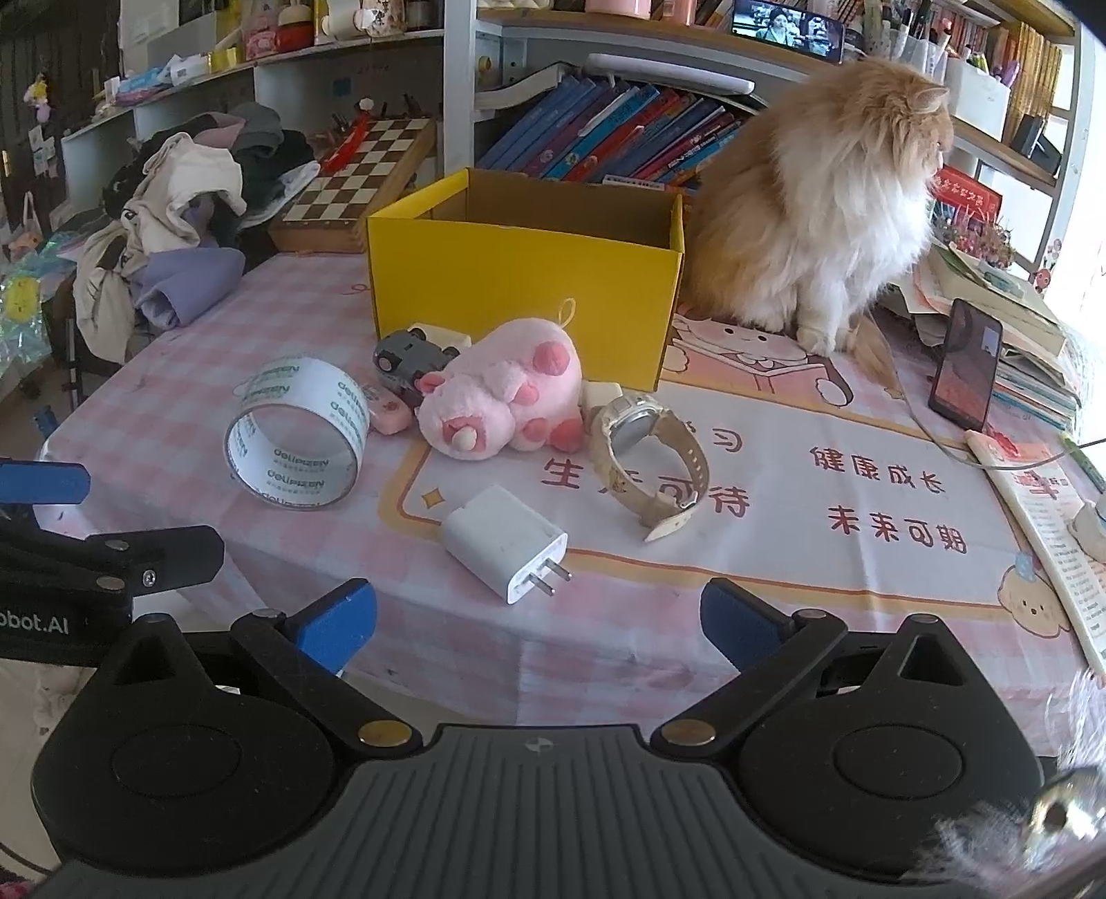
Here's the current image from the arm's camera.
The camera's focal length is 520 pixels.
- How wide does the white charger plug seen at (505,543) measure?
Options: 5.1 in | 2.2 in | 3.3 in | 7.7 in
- 2.2 in
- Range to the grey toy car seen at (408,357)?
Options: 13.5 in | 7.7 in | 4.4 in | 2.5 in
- 13.5 in
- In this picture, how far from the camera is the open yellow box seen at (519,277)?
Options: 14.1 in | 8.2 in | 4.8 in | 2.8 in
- 14.1 in
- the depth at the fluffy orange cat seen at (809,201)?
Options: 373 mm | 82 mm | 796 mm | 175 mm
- 373 mm
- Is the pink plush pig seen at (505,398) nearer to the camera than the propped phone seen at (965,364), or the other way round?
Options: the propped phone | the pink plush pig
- the pink plush pig
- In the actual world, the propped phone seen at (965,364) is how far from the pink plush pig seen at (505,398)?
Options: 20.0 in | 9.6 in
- 20.0 in
